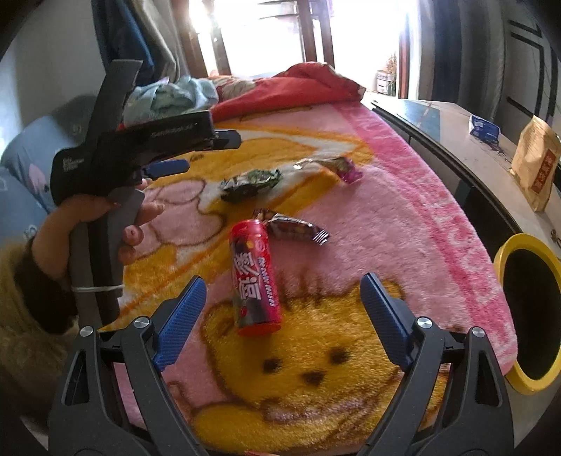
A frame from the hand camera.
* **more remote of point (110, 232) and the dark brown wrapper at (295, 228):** The dark brown wrapper at (295, 228)
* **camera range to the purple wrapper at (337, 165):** 24cm
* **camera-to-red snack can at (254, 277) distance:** 15cm
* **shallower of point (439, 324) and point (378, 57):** Point (439, 324)
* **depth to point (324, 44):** 118cm
